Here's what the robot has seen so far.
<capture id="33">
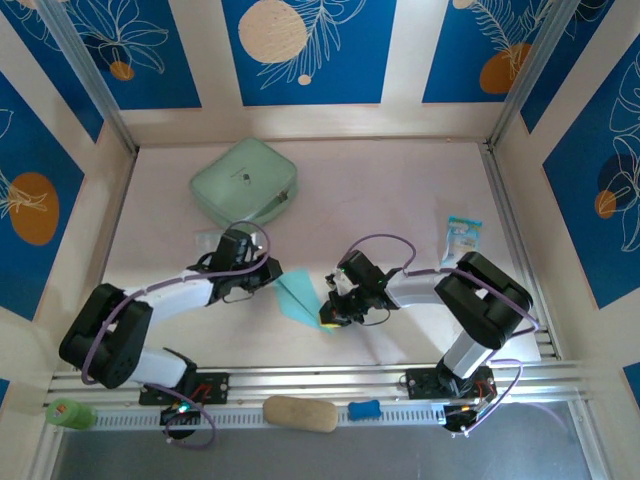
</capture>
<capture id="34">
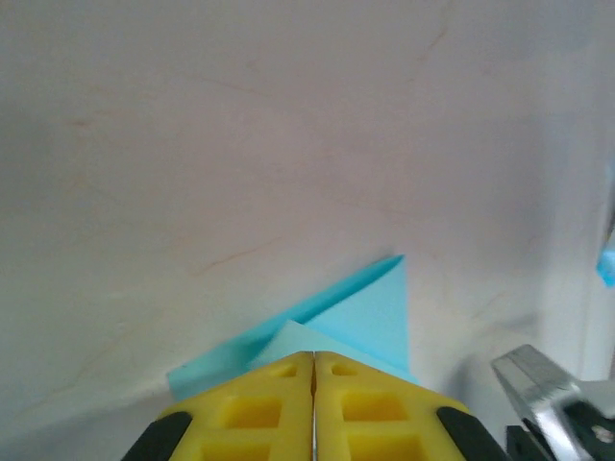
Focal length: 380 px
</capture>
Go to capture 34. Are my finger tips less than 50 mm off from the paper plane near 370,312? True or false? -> false
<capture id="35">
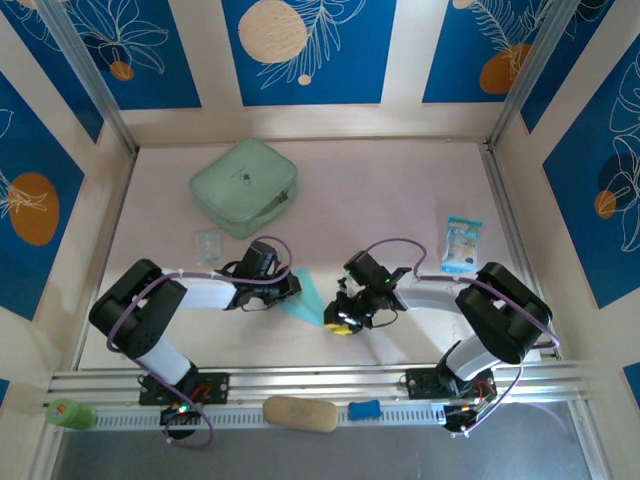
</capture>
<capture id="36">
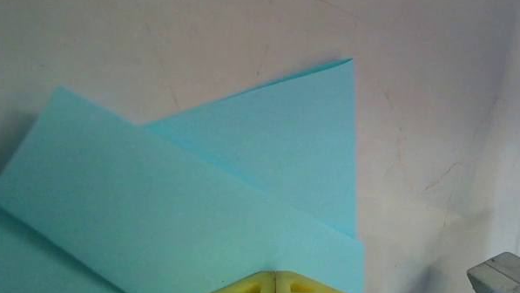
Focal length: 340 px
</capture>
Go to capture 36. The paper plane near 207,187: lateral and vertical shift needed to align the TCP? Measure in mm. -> 14 mm to the left / 36 mm up
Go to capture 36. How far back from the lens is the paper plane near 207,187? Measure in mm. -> 71 mm
